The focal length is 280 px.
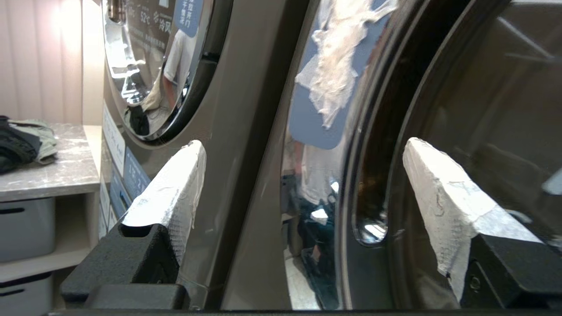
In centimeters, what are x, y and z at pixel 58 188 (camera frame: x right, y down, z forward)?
(-80.8, 10.3, 102.0)

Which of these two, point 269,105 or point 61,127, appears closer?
point 269,105

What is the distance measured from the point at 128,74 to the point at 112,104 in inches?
5.14

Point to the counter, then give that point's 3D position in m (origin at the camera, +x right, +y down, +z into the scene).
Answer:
[57,171], at (-0.861, 0.046, 1.082)

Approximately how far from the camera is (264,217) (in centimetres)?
36.6

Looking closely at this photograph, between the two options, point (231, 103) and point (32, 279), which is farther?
point (32, 279)

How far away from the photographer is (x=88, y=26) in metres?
1.28

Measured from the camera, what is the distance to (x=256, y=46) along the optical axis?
0.36 meters

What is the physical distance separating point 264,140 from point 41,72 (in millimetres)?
1409

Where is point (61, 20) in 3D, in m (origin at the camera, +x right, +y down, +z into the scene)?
(-0.952, -0.597, 1.221)

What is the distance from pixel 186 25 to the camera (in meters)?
0.41

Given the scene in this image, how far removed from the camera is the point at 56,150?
3.749 feet

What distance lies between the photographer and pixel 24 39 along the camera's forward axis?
1.17 metres

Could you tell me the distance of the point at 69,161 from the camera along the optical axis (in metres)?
1.16

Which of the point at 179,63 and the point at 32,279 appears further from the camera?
the point at 32,279

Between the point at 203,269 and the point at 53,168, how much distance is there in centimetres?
100.6

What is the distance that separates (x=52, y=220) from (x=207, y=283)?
1.12 m

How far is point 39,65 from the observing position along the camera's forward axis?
124.0cm
